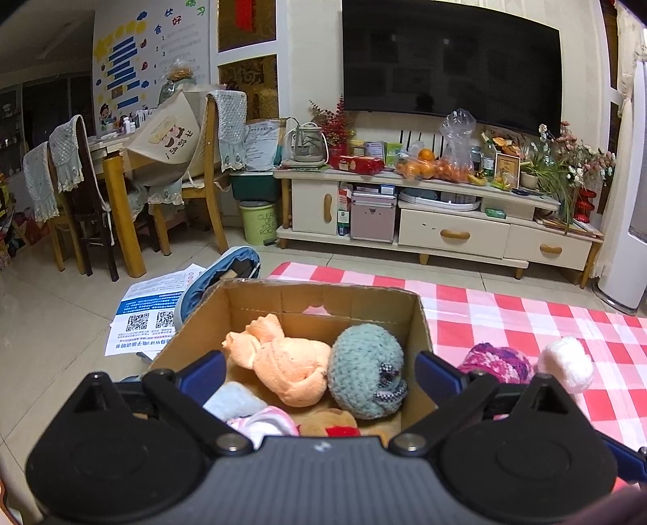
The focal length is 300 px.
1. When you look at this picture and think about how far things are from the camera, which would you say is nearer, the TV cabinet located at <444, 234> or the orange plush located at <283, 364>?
The closer one is the orange plush.
